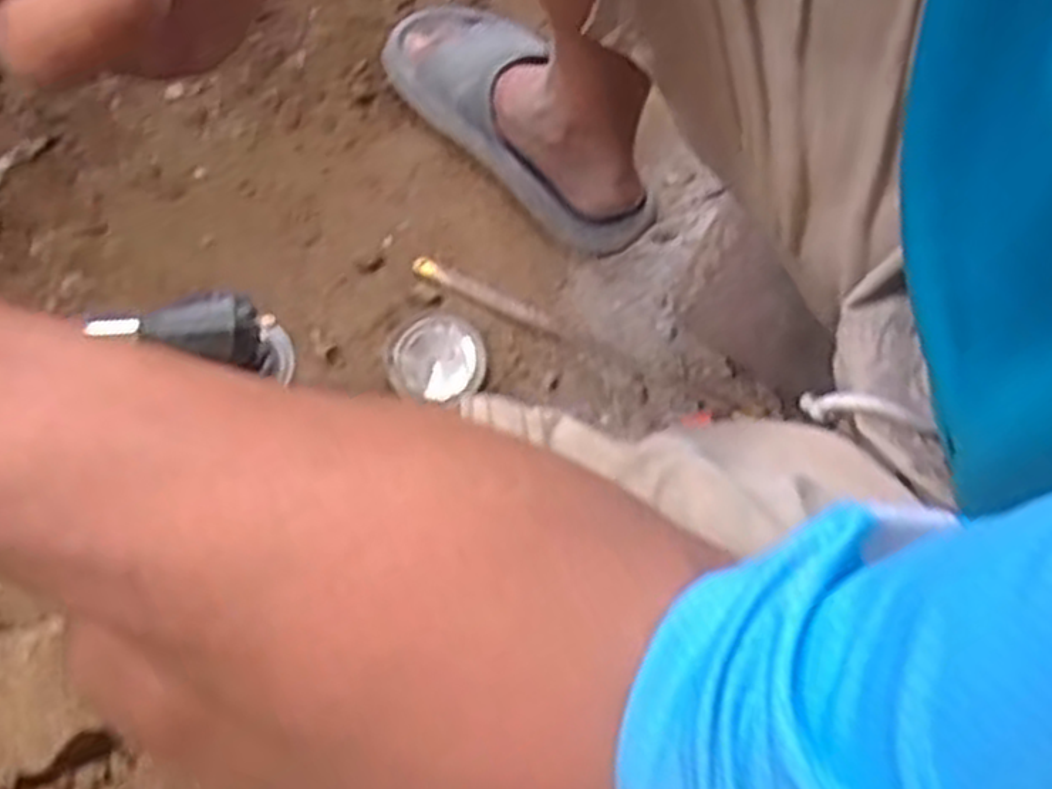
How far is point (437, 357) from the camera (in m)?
0.820
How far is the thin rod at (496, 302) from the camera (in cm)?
84.7
